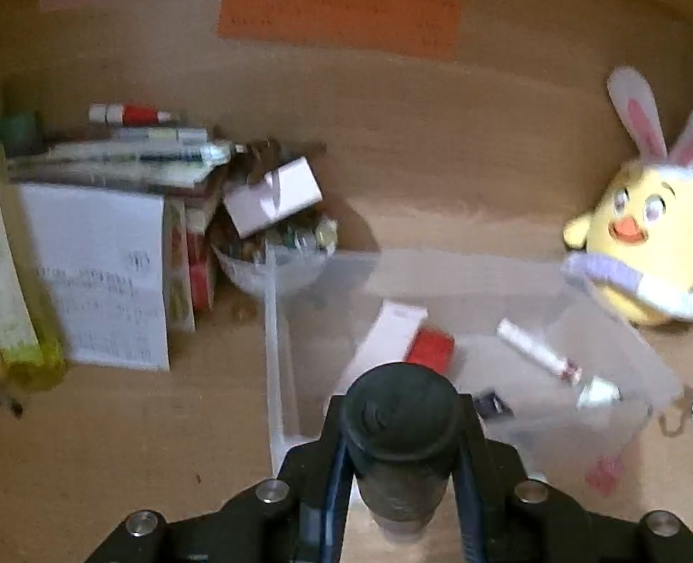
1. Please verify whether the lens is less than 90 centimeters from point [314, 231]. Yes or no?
Yes.
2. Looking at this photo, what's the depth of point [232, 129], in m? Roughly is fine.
0.37 meters.
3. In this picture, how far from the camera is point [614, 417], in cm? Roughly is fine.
22 centimeters.
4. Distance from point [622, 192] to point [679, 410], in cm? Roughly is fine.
23 centimeters.
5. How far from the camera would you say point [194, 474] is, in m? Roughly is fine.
0.23 meters.
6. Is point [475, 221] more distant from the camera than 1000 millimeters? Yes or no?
No.
